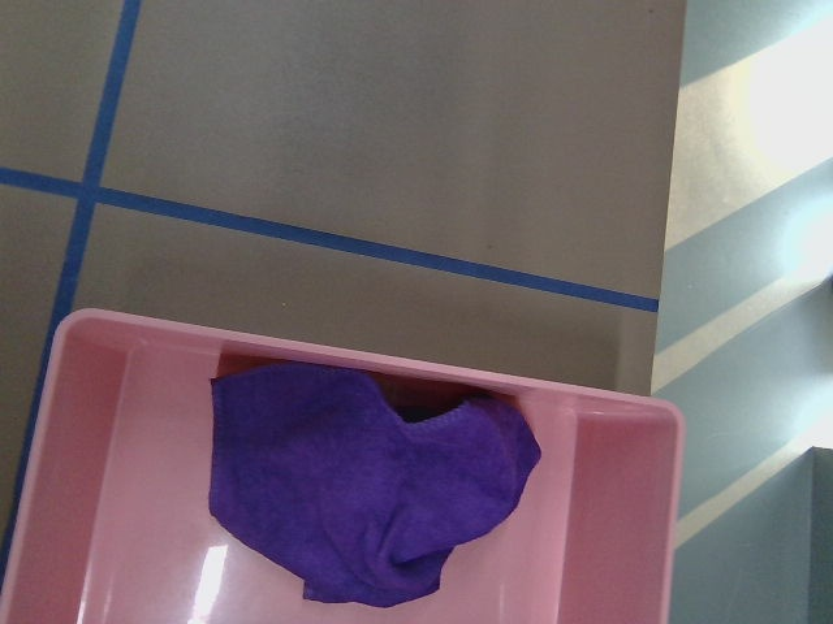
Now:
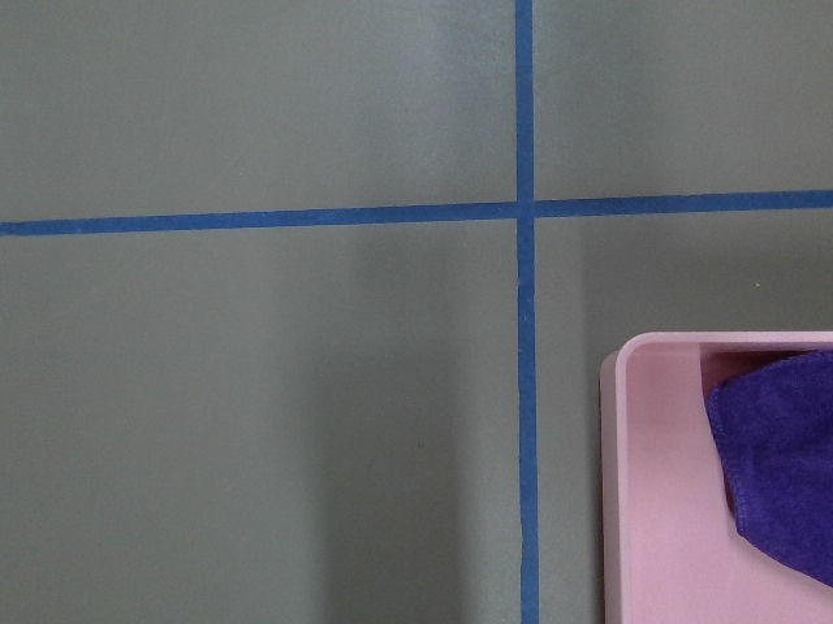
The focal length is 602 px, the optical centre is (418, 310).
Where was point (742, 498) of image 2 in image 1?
[216, 482]
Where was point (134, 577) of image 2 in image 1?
out of view
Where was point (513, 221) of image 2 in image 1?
[74, 200]
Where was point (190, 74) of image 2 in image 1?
out of view
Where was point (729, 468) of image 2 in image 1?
[216, 456]
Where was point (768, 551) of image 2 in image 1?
[229, 531]
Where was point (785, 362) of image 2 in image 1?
[272, 367]
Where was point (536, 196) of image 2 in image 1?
[102, 183]
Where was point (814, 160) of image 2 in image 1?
[348, 212]
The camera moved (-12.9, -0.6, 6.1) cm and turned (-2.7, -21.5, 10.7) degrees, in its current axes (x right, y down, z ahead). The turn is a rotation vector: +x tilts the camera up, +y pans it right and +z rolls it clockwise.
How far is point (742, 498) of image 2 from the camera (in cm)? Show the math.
Match in image 1: (216, 482)
Lens distortion: small
Corrected for the turn = (216, 482) rotated by (2.7, 21.5, -10.7) degrees = (479, 457)
Disparity in x = 479 - 742 = -263 px
Pixels from centre = 479 - 418 = 61 px
Depth = (focal length * move right - pixels from centre * move ahead) / disparity = (602 * (-12.9) - 61 * 6.1) / (-263) = (-7765.8 - 372.1) / (-263) = -8137.9 / (-263) = 30.9 cm
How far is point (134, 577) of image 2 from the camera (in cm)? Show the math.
Match in image 1: out of view, so can't triangulate
Depth by eye: about 38.0 cm
